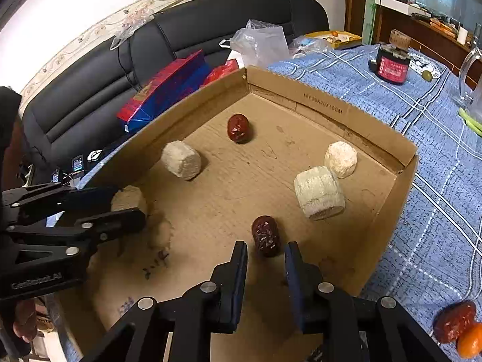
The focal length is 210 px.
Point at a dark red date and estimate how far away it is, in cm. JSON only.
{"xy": [266, 236], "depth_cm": 12.9}
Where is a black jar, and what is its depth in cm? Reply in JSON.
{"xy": [391, 64], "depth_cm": 23.3}
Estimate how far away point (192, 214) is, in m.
0.157
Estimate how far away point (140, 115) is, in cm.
49.1
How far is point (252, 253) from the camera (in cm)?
14.0
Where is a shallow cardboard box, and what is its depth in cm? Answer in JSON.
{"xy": [335, 112], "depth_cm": 17.6}
